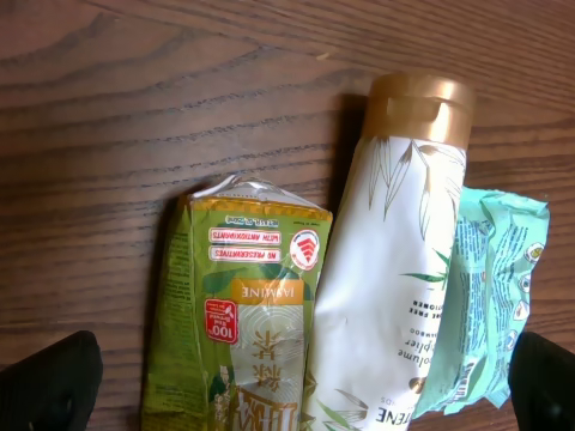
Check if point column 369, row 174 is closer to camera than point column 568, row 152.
yes
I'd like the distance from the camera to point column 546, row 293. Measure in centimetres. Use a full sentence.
The image puts point column 546, row 293 at a depth of 26 cm.
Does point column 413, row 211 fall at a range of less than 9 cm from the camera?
no
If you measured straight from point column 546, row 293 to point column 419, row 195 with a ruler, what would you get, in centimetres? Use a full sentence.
The Euclidean distance from point column 546, row 293 to point column 419, row 195 measures 18 cm.
